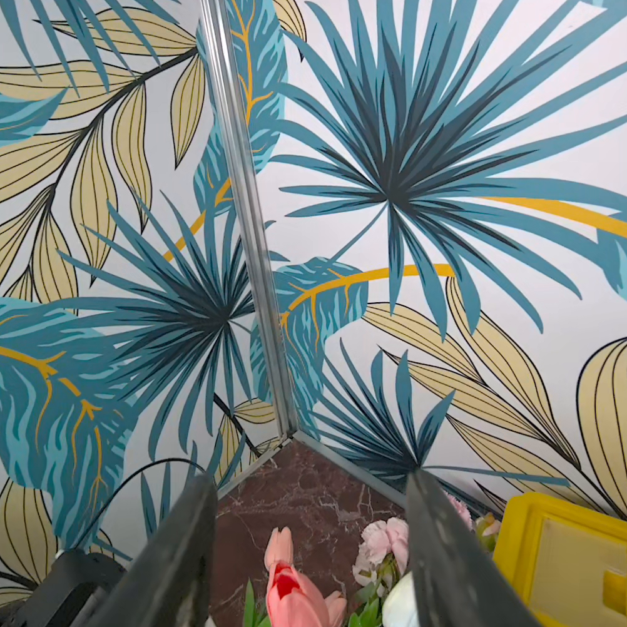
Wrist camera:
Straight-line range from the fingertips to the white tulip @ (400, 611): 223 mm.
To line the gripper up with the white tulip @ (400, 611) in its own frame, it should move 54 mm to the right and 204 mm down.
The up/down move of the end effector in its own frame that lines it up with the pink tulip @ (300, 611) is 184 mm down.
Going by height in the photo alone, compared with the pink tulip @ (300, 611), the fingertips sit higher.
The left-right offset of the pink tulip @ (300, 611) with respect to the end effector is 6 mm to the left.
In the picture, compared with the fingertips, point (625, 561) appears lower.
